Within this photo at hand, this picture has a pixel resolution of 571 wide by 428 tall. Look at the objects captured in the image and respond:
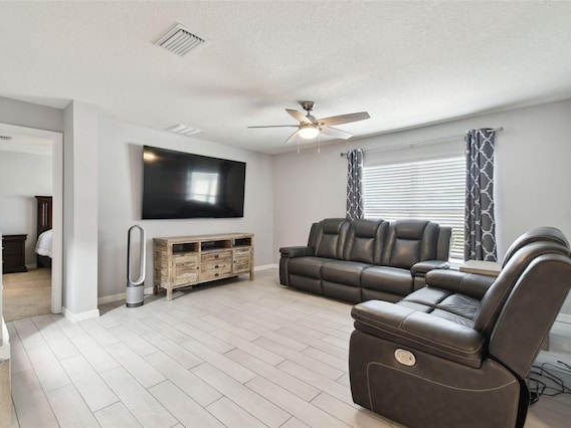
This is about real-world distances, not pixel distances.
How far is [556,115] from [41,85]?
548 centimetres

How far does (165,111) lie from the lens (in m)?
3.60

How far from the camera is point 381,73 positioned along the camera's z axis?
267 cm

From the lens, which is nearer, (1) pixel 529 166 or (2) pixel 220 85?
(2) pixel 220 85

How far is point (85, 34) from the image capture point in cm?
201

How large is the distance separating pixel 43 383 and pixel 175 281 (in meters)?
2.05

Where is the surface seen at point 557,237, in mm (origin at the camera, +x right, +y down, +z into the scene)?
(1635, 142, 1796)

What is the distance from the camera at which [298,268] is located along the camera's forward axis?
445 cm

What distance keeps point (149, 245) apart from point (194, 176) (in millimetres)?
1300

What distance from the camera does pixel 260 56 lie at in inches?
92.0

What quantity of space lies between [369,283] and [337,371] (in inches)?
63.5

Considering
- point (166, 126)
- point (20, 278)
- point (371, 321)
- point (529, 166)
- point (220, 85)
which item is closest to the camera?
point (371, 321)

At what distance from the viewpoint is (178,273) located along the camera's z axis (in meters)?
4.13

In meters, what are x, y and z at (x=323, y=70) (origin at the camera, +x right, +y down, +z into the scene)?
(0.33, -1.27, 2.60)

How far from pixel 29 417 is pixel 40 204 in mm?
5928

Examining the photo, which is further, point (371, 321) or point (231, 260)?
point (231, 260)

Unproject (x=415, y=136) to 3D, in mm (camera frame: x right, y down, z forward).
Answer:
(1951, -1172, 4442)

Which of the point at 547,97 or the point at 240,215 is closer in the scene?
the point at 547,97

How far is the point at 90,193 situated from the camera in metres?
3.33

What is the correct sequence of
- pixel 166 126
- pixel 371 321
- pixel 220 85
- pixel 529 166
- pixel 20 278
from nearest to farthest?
1. pixel 371 321
2. pixel 220 85
3. pixel 529 166
4. pixel 166 126
5. pixel 20 278

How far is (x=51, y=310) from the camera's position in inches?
138

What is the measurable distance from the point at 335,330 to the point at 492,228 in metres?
2.34

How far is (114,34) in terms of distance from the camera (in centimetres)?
201
